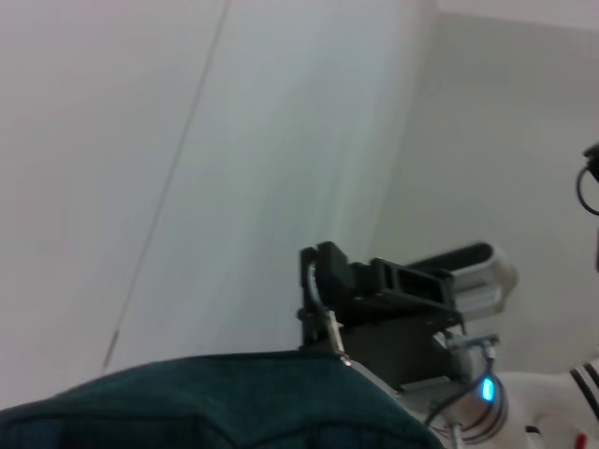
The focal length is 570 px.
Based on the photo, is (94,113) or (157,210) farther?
(157,210)

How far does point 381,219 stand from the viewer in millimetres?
1590

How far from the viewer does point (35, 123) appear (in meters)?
0.46

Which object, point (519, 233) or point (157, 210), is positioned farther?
point (519, 233)

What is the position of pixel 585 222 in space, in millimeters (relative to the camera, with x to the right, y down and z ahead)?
(749, -12, 1479)

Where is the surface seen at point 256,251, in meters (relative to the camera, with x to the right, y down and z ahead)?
(-0.060, 0.040, 0.930)

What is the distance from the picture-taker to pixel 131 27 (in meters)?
0.53

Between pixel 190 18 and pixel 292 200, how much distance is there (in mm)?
449

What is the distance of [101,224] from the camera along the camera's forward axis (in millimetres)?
572

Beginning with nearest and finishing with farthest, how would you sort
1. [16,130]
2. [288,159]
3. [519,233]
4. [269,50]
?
1. [16,130]
2. [269,50]
3. [288,159]
4. [519,233]

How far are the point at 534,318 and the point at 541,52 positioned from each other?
715mm

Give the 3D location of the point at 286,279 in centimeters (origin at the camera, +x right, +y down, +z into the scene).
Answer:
(-1.3, 10.0, 108.9)

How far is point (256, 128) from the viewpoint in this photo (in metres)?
0.81

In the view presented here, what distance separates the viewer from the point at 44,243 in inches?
20.14

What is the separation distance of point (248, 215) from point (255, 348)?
0.941ft

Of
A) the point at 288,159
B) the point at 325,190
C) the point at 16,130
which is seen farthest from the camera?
the point at 325,190

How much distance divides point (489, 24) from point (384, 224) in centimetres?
62.9

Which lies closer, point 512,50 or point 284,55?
point 284,55

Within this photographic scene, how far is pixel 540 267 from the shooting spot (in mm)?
1486

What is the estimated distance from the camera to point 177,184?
673 mm

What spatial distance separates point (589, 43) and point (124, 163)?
141.9 cm

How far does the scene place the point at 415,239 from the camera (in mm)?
1561

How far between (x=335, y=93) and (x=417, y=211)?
2.013ft
